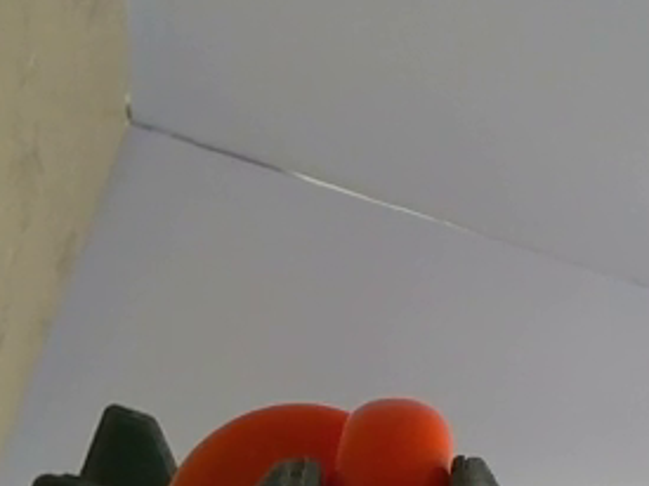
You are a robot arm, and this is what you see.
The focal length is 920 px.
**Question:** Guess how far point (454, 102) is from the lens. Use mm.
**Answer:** 745mm

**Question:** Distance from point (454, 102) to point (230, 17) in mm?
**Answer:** 185mm

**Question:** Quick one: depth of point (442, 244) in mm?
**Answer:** 903mm

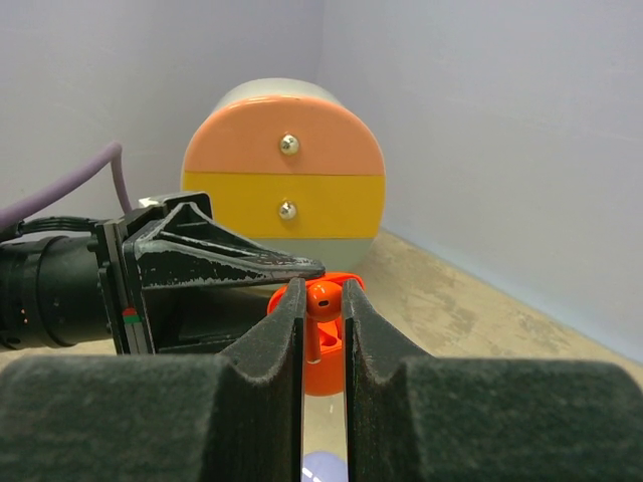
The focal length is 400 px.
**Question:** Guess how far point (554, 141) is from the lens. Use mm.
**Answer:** 495mm

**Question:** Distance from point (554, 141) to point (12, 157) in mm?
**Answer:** 697mm

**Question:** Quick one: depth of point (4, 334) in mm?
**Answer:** 186mm

